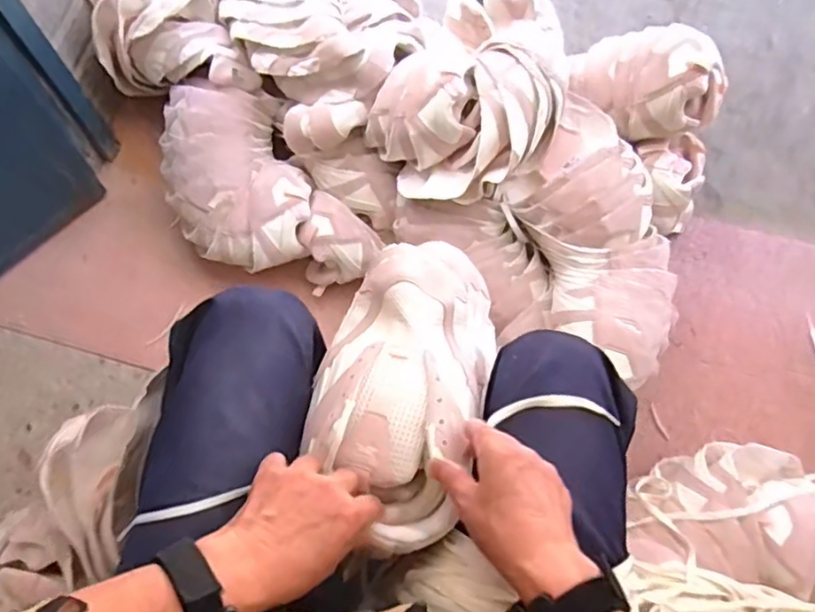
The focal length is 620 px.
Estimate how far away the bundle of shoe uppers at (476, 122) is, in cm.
85.6
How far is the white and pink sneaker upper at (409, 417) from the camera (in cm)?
52.9
